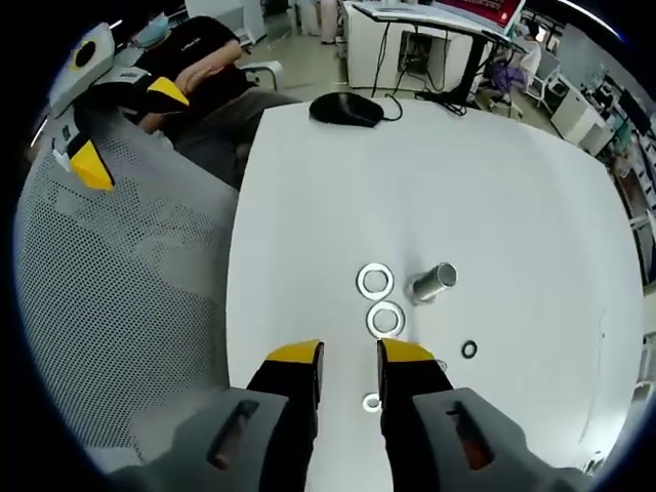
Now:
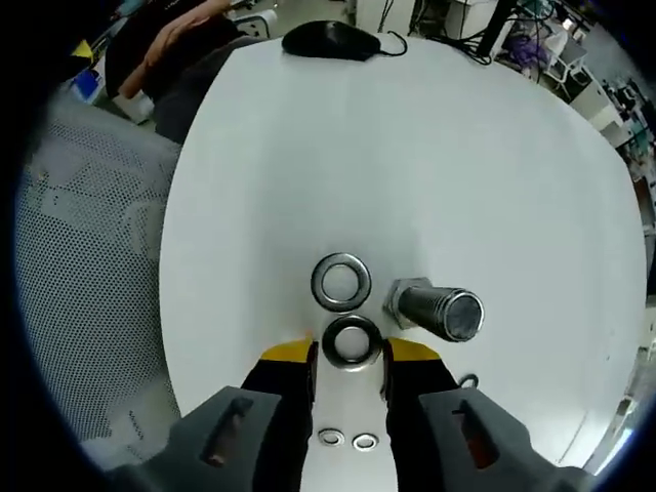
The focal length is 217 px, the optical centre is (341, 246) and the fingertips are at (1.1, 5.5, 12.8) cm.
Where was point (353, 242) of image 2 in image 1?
[378, 254]
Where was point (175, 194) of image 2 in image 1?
[241, 229]
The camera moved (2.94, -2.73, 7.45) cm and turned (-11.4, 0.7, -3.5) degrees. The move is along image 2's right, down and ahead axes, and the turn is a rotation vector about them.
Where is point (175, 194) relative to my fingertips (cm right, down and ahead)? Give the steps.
In image 1: (241, 229)
Lens distortion: too large to triangulate
Depth by eye ~ 14.3 cm
Right of the camera ~ -14.4 cm
Down from the camera ~ -4.5 cm
Offset = (right, down, depth) - fingertips = (-14.4, -4.5, 14.3) - (1.1, 5.5, 12.8) = (-15.5, -10.0, 1.5) cm
Between the fingers? no
